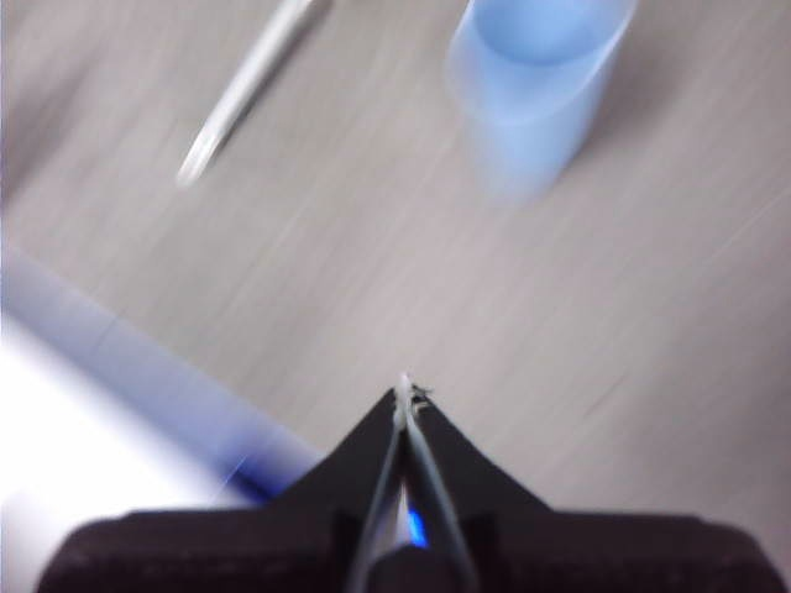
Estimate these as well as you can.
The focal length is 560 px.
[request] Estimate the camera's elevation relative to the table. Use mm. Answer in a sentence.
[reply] The camera is 350 mm above the table.
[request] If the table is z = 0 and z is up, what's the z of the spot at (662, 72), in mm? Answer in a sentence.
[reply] Relative to the table, the height of the spot at (662, 72) is 0 mm.
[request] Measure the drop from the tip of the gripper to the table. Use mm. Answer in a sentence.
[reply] To bring its tips level with the table, the hand must descend 218 mm.
